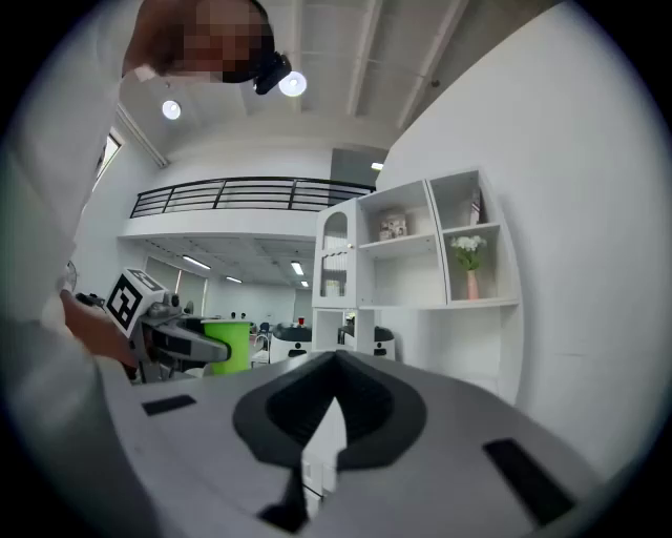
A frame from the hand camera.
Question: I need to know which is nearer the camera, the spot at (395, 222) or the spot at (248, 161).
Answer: The spot at (395, 222).

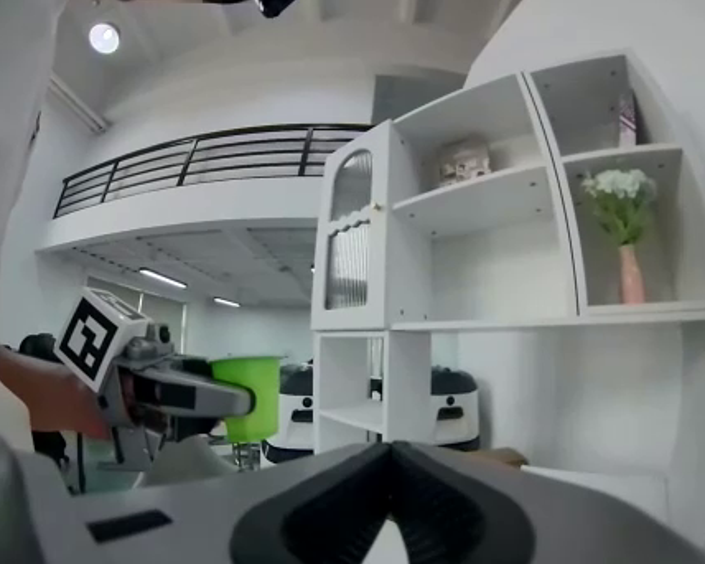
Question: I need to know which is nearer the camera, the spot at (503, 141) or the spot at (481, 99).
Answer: The spot at (481, 99).

